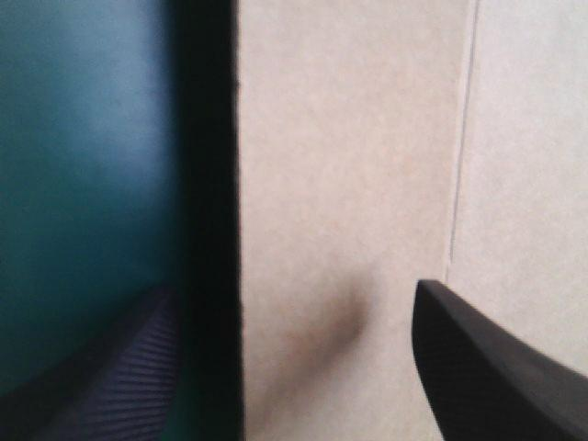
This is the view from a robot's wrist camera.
What depth does the camera see the spot at (260,269) at (centimetres)? Answer: About 10.9 cm.
Straight-line distance, the spot at (255,73) to the spot at (470,28) (centimetres)? Answer: roughly 8.1 cm
Who's closer to the camera, the spot at (265,188) or the spot at (530,265)? Answer: The spot at (265,188) is closer to the camera.
If I'm looking through this camera, how far away is the spot at (470,28) (centimetres)? Answer: Roughly 14.2 cm.
Let me check the distance from the spot at (142,28) to the spot at (260,269). I need it in centimetres. Answer: 6.0 cm or so.
